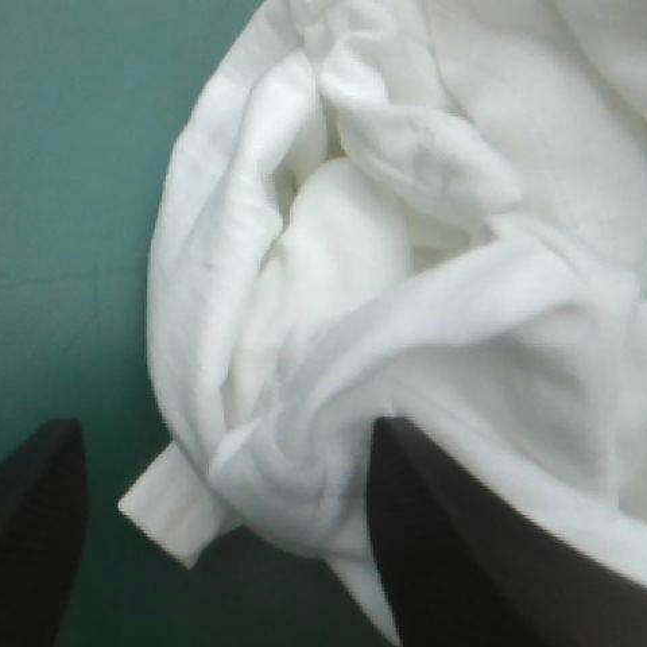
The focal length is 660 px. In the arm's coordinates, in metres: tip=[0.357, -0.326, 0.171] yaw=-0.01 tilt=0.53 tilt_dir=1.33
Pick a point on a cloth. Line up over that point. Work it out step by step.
Cloth: at (410, 221)
Spot straight below the gripper: (232, 463)
Gap right in the picture ≈ 0.040 m
Gap up in the picture ≈ 0.047 m
Picture right, in the arm's axes = (cos(yaw), sin(yaw)) = (cos(-0.01), sin(-0.01)) = (1.000, -0.010)
Picture up, in the arm's axes = (-sin(yaw), cos(yaw)) = (0.010, 1.000)
Move = gap right * picture right + gap up * picture up = 0.040 * (1.000, -0.010) + 0.047 * (0.010, 1.000) = (0.040, 0.047) m
New position = tip + move = (0.357, -0.326) + (0.040, 0.047) = (0.397, -0.279) m
Length of the move = sqrt(0.040^2 + 0.047^2) = 0.062 m
Already lined up (within 0.02 m)? 0.062 >= 0.02, so no
